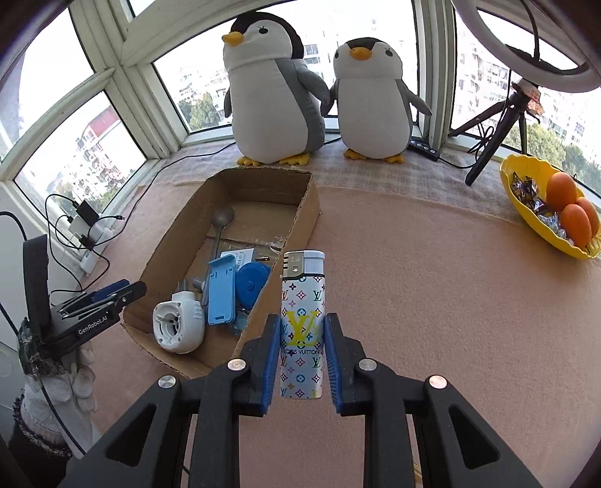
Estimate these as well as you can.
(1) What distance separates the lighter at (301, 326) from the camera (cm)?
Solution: The lighter at (301, 326) sits about 11 cm away.
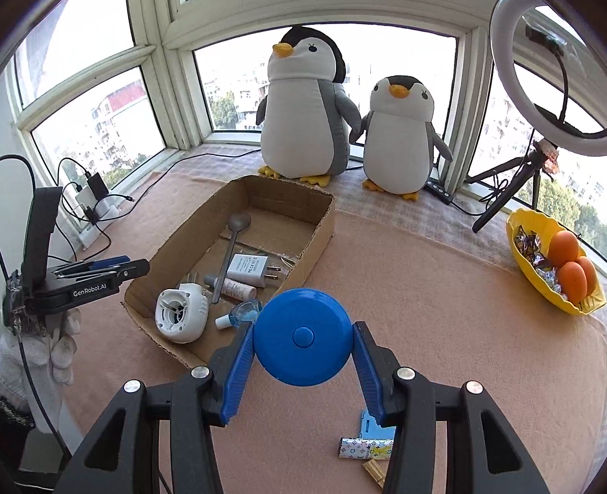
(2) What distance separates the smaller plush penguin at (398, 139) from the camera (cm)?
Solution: The smaller plush penguin at (398, 139) sits about 33 cm away.
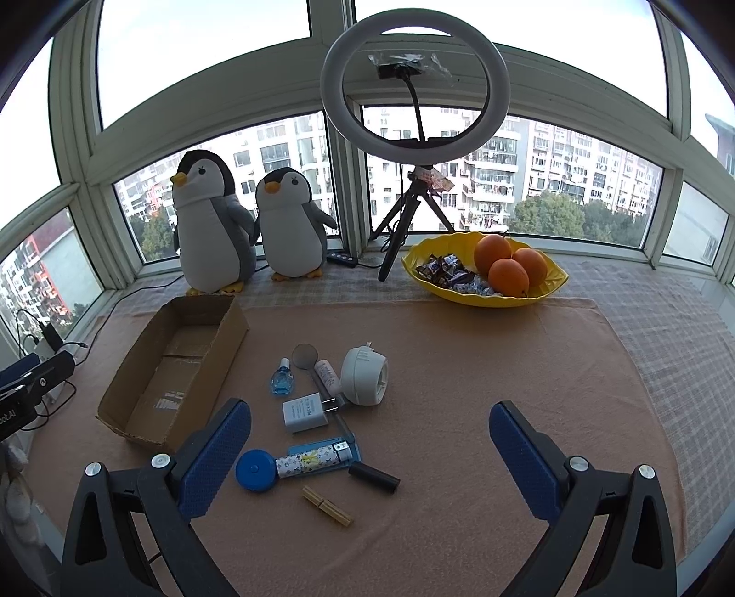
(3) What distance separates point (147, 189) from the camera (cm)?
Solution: Point (147, 189) sits about 51 cm away.
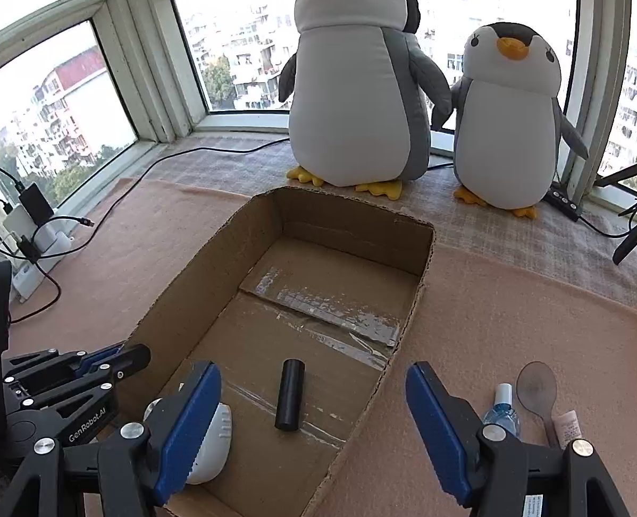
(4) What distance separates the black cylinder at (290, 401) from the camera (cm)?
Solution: The black cylinder at (290, 401) sits about 21 cm away.
